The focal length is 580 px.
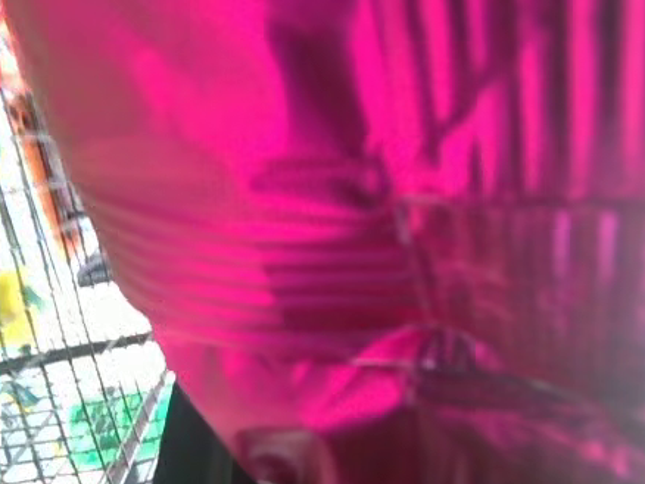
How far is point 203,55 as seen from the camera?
0.056 m

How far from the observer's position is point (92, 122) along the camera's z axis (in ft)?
0.199

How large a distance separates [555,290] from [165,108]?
4.6cm

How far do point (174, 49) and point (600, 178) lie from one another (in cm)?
4.5

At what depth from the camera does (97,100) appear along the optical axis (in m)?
0.059

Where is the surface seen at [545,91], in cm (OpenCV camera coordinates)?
(2.2, -1.5, 5.9)

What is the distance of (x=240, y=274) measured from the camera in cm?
6.4

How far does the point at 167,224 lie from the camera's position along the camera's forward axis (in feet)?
0.207

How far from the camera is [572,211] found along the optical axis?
0.204 ft

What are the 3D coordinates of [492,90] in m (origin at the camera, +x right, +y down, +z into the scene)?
(0.017, -0.015, 0.059)

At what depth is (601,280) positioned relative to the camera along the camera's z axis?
0.210ft

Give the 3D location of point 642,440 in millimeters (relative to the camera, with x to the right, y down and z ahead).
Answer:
(36, 22, 70)

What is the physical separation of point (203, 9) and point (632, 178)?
4.6 centimetres

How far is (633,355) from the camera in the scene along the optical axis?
0.220 ft

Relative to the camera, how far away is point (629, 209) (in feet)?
0.200
